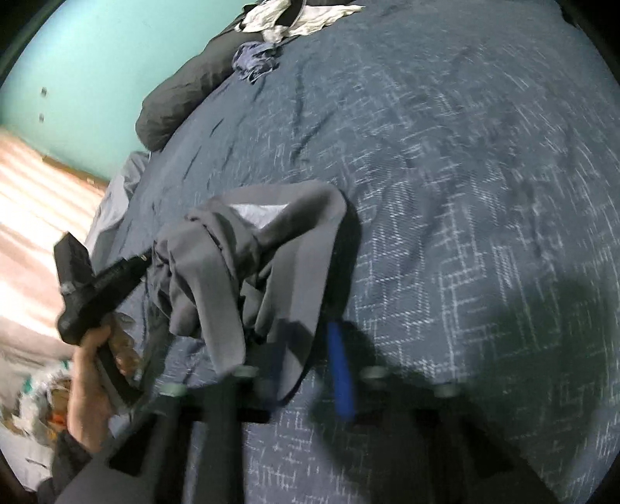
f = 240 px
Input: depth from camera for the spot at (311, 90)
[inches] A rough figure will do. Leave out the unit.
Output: 9
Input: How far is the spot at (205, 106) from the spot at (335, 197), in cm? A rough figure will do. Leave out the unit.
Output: 75
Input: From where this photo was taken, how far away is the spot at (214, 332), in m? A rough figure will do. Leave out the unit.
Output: 0.13
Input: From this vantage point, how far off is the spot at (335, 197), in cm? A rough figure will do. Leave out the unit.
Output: 13
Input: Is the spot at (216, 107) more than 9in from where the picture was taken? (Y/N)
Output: Y
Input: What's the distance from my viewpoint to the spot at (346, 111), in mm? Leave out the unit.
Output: 164
